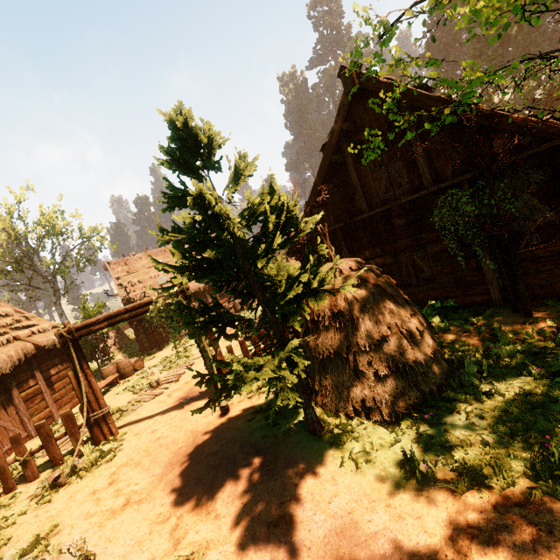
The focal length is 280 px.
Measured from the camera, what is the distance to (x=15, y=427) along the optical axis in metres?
10.7

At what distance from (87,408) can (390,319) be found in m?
8.90

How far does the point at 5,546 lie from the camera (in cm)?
546

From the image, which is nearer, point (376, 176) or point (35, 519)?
point (35, 519)

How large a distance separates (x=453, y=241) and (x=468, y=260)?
69 cm

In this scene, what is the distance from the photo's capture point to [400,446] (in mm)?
4840

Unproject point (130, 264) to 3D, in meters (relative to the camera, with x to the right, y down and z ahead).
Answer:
(-12.97, -1.33, 24.34)

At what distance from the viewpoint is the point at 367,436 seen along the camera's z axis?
204 inches

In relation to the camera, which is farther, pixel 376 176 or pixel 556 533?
pixel 376 176

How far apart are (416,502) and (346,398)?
6.56 feet

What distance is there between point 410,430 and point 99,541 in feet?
19.0

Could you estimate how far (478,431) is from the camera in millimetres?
4590

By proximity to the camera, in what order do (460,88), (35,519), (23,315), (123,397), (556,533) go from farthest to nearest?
1. (23,315)
2. (123,397)
3. (35,519)
4. (460,88)
5. (556,533)

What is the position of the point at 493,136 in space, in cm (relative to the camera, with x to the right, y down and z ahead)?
(558, -373, 730)

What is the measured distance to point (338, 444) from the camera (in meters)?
5.22

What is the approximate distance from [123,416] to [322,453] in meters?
8.39

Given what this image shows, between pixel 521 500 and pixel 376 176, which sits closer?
pixel 521 500

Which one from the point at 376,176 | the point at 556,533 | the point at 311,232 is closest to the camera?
the point at 556,533

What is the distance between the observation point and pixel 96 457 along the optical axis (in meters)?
7.37

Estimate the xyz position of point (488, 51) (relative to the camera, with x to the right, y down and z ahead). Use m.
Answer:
(32.58, -35.73, 43.72)

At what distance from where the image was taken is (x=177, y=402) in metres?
9.80

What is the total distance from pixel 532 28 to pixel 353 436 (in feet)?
217

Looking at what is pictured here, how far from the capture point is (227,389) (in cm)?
498
